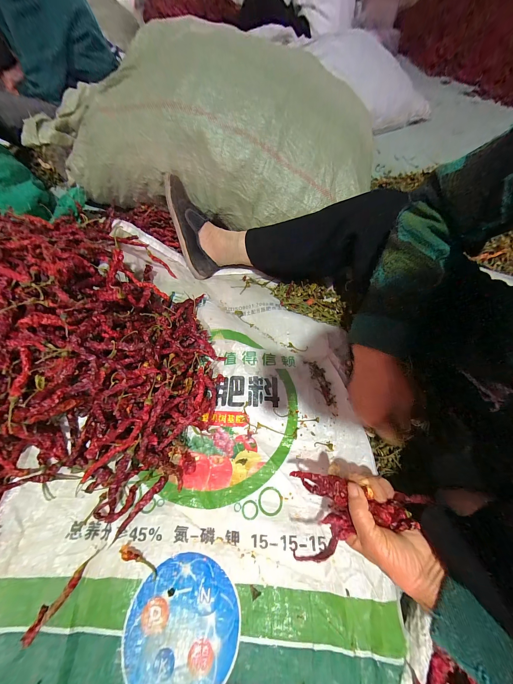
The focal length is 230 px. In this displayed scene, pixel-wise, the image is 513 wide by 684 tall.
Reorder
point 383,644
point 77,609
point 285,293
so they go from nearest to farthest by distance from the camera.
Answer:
point 383,644, point 77,609, point 285,293

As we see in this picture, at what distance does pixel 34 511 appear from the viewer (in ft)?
1.13

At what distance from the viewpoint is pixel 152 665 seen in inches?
11.20

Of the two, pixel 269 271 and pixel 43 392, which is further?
pixel 269 271

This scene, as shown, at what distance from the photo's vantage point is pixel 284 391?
1.460ft

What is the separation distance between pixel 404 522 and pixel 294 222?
1.736 feet

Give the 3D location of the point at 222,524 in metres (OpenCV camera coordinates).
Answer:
(-0.051, 0.274, 0.348)

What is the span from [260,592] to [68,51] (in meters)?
1.45

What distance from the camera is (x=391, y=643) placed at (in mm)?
276

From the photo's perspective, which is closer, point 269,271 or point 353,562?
point 353,562

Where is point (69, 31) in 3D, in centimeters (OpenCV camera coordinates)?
(-57.3, -94.8, 71.1)

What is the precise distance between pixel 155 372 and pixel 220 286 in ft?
0.95

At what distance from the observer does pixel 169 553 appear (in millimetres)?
336

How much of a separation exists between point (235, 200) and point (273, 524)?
0.63 m

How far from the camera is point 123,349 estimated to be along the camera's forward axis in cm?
36.7

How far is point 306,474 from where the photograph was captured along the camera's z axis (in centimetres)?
29.9

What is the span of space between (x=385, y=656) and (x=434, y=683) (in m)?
0.06

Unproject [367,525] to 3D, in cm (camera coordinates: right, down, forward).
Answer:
(11.8, 19.4, 24.6)

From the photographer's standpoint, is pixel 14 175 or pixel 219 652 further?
pixel 14 175

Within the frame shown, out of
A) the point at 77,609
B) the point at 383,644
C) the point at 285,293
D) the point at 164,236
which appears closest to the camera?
the point at 383,644

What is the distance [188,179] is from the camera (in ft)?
1.77

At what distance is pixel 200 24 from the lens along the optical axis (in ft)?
1.73

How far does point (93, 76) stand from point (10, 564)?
52.77 inches
